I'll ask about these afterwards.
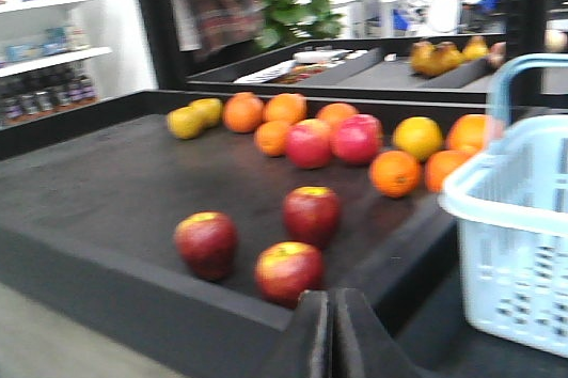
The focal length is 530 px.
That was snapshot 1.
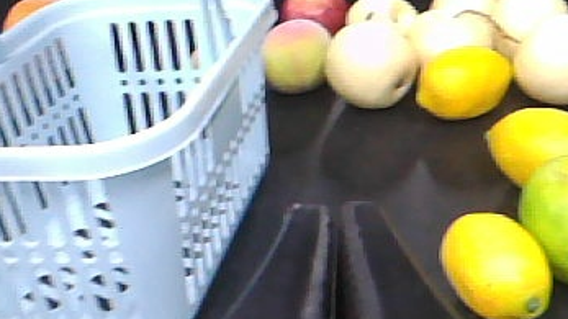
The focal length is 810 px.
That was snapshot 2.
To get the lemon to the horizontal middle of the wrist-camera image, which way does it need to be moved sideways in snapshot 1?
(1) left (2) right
(2)
